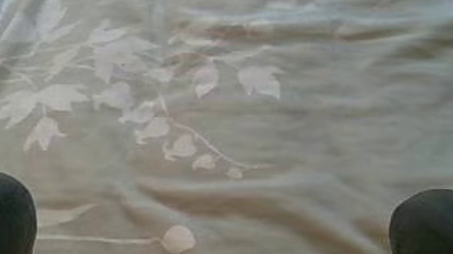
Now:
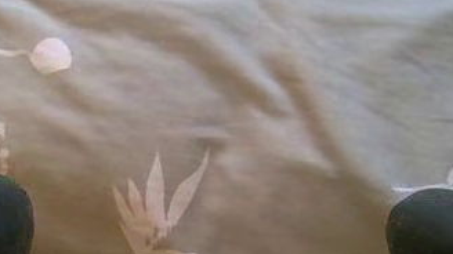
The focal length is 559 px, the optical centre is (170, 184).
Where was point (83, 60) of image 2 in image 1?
[204, 239]
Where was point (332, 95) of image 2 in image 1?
hidden
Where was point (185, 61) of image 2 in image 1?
[288, 231]
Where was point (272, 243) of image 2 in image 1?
out of view
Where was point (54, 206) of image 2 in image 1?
out of view
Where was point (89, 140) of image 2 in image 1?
out of view
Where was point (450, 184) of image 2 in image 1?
out of view
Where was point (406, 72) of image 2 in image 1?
out of view
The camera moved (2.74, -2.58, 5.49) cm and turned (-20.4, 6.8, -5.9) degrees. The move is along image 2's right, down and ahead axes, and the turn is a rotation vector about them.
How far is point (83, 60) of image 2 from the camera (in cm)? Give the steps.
Same point in image 1: (204, 239)
Lens distortion: small
Without the rotation = (204, 239) rotated by (20.4, -6.8, 5.9) degrees = (142, 36)
Parallax in x = 142 - 83 = 59 px
Pixels from centre = 142 - 170 = -28 px
Depth = (focal length × move right - pixels from centre × move ahead) / parallax = (559 × 2.74 - (-28) × 5.49) / 59 = (1531.66 - (-153.72)) / 59 = 1685.38 / 59 = 28.6 cm
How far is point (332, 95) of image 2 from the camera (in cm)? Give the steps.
Same point in image 1: hidden, so can't triangulate
Estimated depth ≈ 27.9 cm
